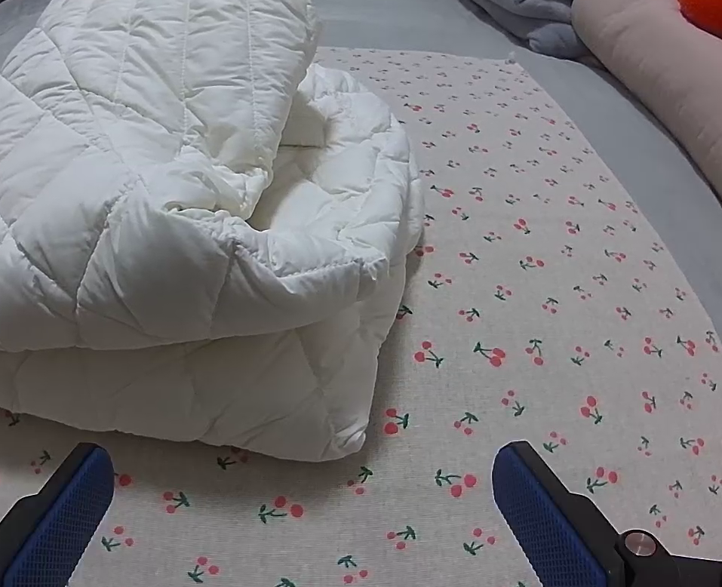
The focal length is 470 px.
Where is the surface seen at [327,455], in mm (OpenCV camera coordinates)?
(-13, 66, 180)

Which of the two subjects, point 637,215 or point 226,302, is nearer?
point 226,302

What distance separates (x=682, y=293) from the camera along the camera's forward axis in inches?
11.78

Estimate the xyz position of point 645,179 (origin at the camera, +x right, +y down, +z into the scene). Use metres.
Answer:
(0.301, -0.118, 0.410)

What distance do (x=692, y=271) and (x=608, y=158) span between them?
16.1 centimetres

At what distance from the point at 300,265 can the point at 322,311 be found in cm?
1.6

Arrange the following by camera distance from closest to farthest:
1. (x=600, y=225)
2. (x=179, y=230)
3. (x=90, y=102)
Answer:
(x=179, y=230)
(x=90, y=102)
(x=600, y=225)

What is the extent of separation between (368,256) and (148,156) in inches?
3.46

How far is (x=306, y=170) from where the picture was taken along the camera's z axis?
23.1cm

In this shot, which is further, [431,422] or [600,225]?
[600,225]

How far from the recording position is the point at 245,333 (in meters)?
0.14

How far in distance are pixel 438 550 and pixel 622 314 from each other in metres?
0.20

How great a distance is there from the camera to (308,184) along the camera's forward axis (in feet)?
0.72

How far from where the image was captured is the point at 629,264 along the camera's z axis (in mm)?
313

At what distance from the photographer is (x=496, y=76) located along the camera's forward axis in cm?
52.2

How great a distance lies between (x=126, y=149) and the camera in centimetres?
14.9

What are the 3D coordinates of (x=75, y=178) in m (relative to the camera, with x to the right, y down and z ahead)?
(-0.098, -0.041, 0.136)

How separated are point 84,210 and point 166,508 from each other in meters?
0.13

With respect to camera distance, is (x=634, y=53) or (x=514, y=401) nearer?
(x=514, y=401)

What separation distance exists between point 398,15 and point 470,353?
0.66 meters

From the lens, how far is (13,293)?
0.12 metres

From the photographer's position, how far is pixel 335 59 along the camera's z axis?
1.666ft

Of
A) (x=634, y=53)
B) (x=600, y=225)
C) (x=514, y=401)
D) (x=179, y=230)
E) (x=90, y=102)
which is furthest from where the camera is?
(x=634, y=53)
